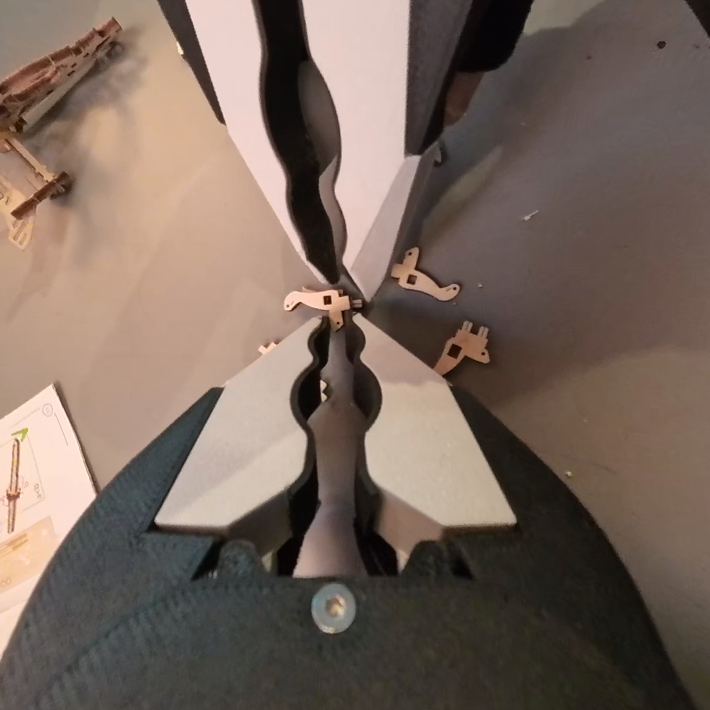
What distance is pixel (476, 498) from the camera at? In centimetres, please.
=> 6.9 cm
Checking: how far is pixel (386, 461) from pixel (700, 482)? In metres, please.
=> 0.125 m
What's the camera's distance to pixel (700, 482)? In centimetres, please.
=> 13.0 cm
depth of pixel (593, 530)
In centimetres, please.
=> 6.5 cm
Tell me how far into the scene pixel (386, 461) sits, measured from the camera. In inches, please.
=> 3.0 in
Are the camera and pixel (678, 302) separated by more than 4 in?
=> Yes
